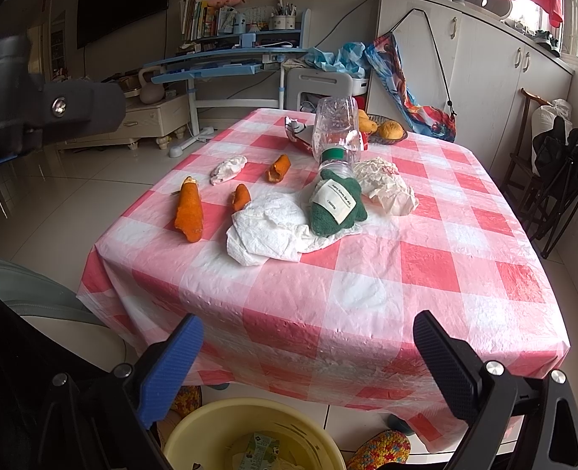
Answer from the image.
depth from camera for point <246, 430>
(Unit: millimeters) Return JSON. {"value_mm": 369}
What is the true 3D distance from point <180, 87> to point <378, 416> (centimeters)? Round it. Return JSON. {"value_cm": 193}
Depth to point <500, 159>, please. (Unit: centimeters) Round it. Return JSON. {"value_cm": 107}
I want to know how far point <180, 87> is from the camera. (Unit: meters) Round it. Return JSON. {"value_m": 1.43}
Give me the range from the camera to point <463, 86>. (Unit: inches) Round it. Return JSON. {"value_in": 36}
